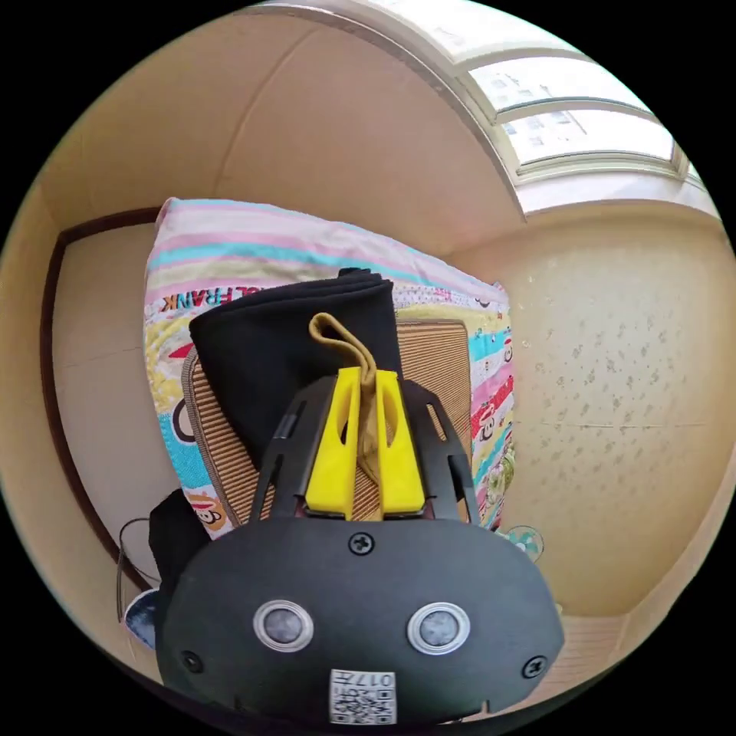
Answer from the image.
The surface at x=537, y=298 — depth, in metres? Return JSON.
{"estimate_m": 1.060}
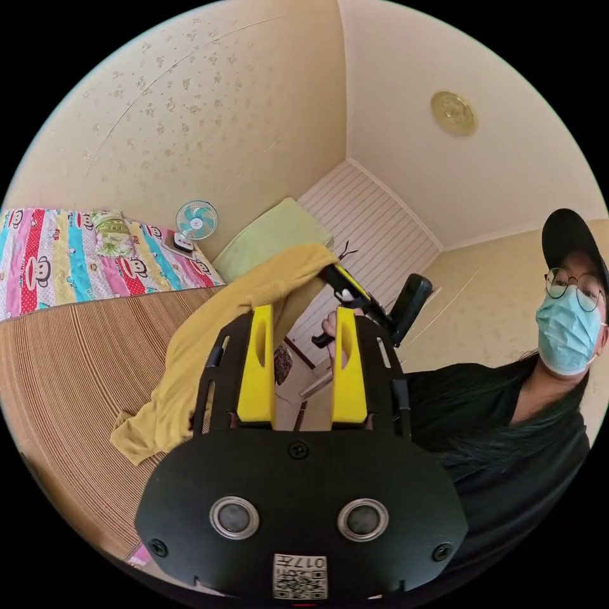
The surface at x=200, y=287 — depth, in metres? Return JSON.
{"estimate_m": 1.153}
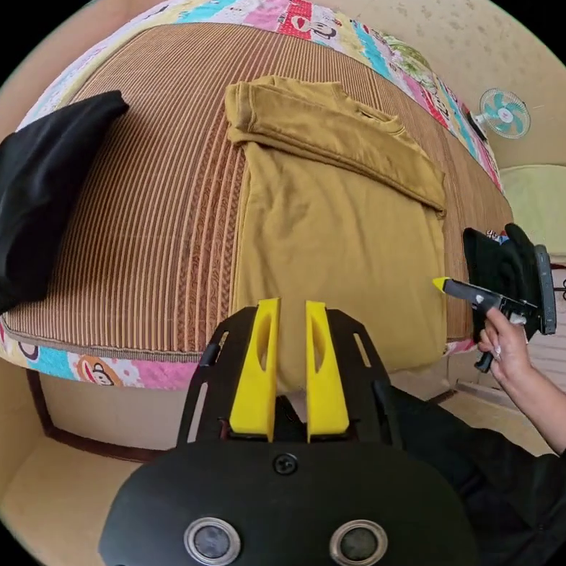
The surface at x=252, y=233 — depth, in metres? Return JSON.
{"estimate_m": 0.259}
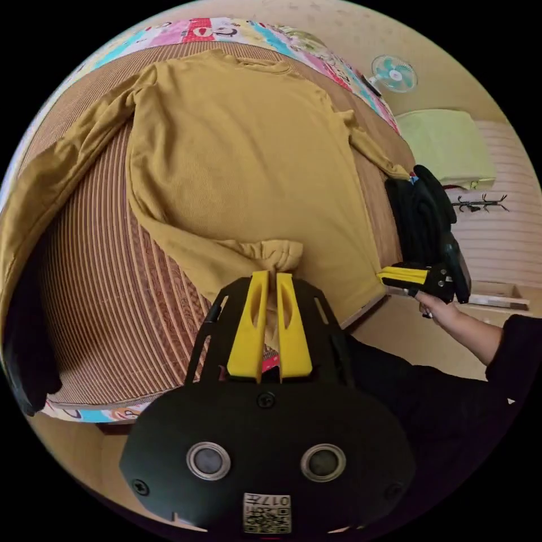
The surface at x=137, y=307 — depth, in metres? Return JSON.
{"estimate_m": 0.174}
